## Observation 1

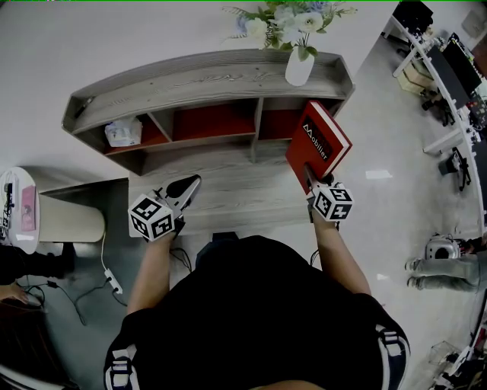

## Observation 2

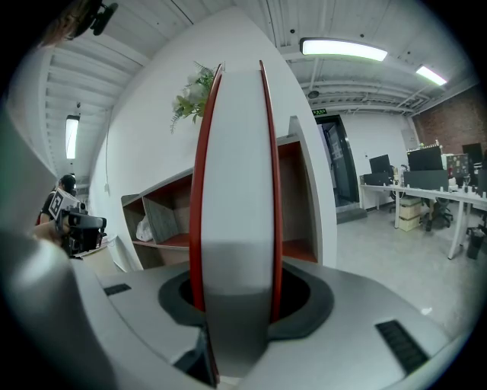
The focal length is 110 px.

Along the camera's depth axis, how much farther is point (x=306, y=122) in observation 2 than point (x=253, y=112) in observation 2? Point (x=306, y=122) in observation 2 is farther from the camera than point (x=253, y=112) in observation 2 by 9.0 in.
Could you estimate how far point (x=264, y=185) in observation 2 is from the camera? Point (x=264, y=185) in observation 2 is at a depth of 2.6 in.
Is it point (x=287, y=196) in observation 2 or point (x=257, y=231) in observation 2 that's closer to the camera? Comparing how far point (x=287, y=196) in observation 2 and point (x=257, y=231) in observation 2 are from the camera, the nearer is point (x=257, y=231) in observation 2.
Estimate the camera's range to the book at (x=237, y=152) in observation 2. Seen from the camera, the book at (x=237, y=152) in observation 2 lies at a depth of 2.6 in.
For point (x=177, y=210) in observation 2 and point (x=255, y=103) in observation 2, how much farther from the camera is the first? The front-to-back separation from point (x=255, y=103) in observation 2 back to point (x=177, y=210) in observation 2 is 16.3 in.
